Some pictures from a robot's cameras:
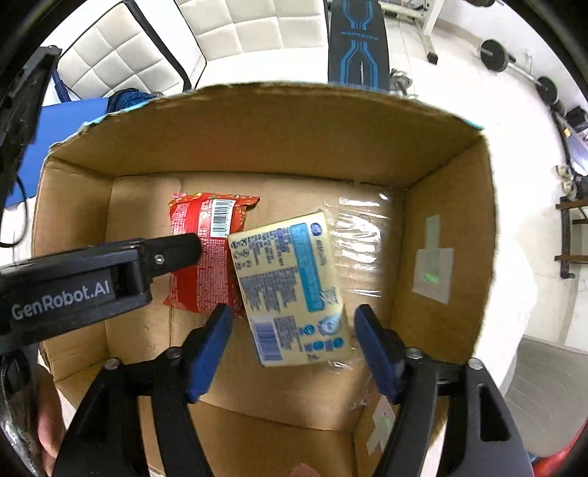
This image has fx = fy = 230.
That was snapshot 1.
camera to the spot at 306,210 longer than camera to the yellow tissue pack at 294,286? yes
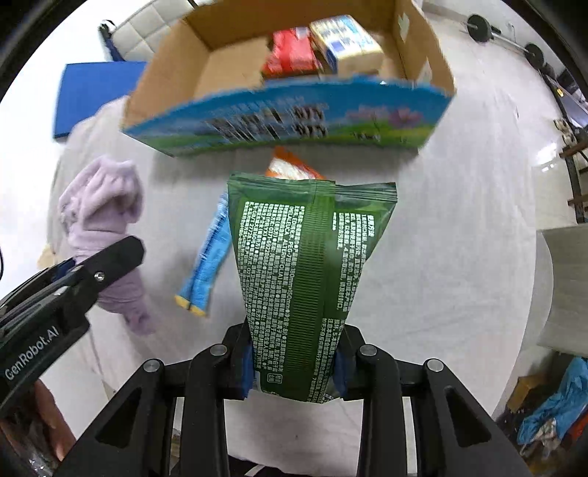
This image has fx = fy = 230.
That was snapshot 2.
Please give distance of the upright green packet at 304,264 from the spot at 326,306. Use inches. roughly 0.6 inches
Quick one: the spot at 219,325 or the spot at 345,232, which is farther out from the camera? the spot at 219,325
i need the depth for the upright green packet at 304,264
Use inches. roughly 2.7 inches
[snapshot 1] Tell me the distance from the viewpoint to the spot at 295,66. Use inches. roughly 17.5 inches
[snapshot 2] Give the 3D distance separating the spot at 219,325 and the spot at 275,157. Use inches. roughly 7.6 inches
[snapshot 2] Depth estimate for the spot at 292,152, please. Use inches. roughly 9.1 inches
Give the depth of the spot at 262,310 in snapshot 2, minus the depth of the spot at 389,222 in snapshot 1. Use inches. -3.8 inches
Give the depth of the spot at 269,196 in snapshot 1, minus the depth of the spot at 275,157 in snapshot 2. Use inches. -2.2 inches
